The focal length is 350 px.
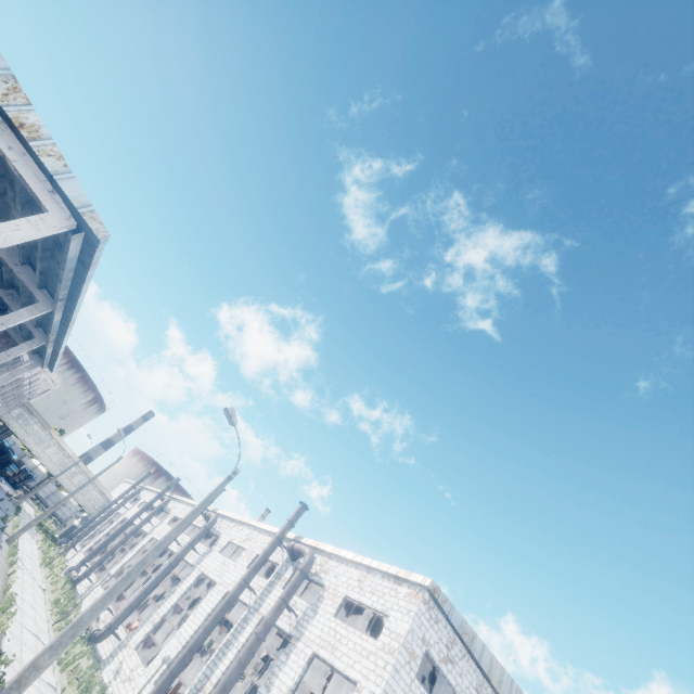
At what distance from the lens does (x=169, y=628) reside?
1943 inches

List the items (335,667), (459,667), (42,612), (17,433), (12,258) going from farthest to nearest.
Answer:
(17,433), (42,612), (459,667), (335,667), (12,258)

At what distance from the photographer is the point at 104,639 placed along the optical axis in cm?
2262

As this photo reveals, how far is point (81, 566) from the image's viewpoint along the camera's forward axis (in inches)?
1396

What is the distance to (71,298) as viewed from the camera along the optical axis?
1203cm

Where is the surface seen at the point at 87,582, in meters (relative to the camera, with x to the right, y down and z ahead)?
(-24.93, 22.64, 33.31)

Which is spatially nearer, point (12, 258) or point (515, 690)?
point (12, 258)

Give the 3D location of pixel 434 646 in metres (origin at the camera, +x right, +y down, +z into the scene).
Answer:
(3.73, 12.80, 14.81)

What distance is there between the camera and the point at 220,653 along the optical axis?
17.9m

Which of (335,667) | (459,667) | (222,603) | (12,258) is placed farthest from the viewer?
(222,603)

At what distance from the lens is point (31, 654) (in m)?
15.2

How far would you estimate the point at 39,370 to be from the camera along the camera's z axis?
32.6 meters

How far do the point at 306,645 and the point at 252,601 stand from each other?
18.3 feet

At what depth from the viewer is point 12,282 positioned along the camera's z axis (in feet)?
55.3

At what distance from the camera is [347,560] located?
18766mm

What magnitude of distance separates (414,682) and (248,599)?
10690mm

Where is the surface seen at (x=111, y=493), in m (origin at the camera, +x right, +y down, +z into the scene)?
(-39.63, 24.69, 58.31)

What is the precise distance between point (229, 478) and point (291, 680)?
29.8 feet

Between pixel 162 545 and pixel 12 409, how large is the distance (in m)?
52.8

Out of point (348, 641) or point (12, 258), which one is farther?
point (348, 641)

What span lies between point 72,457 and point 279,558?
47938 millimetres

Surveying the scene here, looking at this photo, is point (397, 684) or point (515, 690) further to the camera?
point (515, 690)

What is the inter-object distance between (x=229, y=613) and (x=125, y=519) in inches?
730
